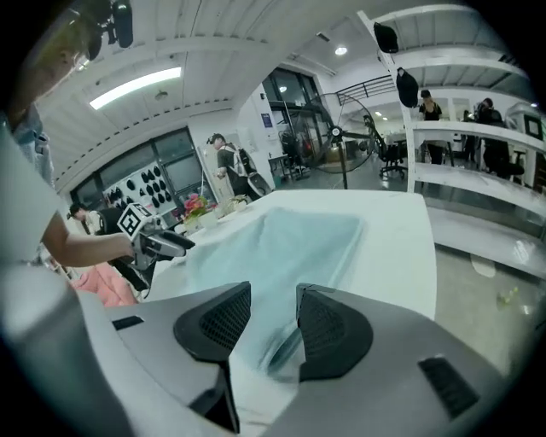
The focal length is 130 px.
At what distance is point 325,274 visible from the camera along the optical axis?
0.17 meters

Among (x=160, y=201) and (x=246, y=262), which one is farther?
(x=160, y=201)

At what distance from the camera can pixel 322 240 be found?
243mm

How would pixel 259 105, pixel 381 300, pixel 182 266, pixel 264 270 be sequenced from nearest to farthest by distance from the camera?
1. pixel 381 300
2. pixel 264 270
3. pixel 182 266
4. pixel 259 105

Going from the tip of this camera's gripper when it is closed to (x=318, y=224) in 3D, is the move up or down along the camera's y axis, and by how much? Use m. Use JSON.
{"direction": "up", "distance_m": 0.047}

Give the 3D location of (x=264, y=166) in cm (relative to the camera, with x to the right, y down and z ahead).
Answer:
(-24.1, -132.2, 298.7)

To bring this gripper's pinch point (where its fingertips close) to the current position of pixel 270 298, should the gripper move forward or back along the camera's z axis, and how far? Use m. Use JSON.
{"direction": "forward", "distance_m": 0.061}

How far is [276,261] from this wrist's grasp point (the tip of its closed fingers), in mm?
127

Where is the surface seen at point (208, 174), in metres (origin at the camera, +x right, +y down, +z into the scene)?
(-1.414, -1.013, 2.529)

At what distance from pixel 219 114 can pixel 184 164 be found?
148.9cm

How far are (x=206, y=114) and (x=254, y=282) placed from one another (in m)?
3.75

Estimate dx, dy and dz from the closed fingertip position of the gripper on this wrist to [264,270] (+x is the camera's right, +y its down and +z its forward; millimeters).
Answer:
(-9, 35, 113)

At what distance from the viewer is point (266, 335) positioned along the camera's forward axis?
121 millimetres

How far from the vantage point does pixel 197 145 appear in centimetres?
244.6

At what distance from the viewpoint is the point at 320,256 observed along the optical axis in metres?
0.21

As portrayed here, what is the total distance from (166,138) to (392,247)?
156.90 inches

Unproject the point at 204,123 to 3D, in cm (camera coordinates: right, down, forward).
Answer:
(-163.5, -230.2, 238.2)

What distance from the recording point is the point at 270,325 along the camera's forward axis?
0.13 m

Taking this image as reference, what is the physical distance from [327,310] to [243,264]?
0.21 m

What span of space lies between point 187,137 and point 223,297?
151.40 inches

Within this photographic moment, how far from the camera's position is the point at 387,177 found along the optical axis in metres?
1.76

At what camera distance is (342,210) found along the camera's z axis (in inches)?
12.97

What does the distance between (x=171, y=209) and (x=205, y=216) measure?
120.61 inches

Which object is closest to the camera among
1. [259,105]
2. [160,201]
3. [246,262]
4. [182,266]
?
[246,262]

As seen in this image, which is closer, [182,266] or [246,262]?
[246,262]

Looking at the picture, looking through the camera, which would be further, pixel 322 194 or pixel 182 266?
pixel 322 194

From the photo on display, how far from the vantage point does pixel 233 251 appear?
0.29 metres
